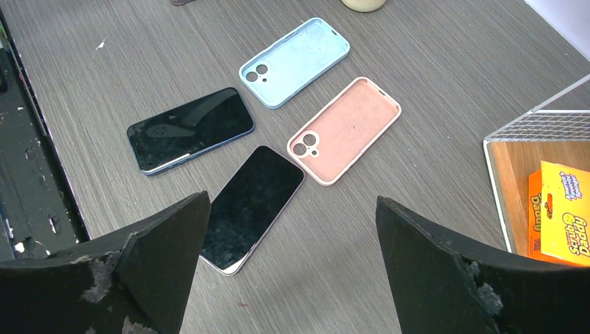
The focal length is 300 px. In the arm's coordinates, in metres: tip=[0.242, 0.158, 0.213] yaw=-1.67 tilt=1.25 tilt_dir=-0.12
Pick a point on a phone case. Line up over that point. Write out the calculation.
Phone case: at (277, 73)
Where the gripper would land: (283, 247)
Error right in the picture ~ -0.013 m
Error up in the picture ~ 0.228 m
Picture right, in the arm's axes = (cos(yaw), sin(yaw)) = (cos(-1.67), sin(-1.67)) = (-0.099, -0.995)
Picture up, in the arm's axes = (-sin(yaw), cos(yaw)) = (0.995, -0.099)
Move = error right * picture right + error up * picture up = -0.013 * (-0.099, -0.995) + 0.228 * (0.995, -0.099) = (0.228, -0.010) m
Goal = tip + move = (0.242, 0.158) + (0.228, -0.010) = (0.470, 0.148) m
Length of the move = sqrt(0.228**2 + (-0.010)**2) = 0.228 m
Lined up to begin with (within 0.02 m)? 0.228 >= 0.02, so no
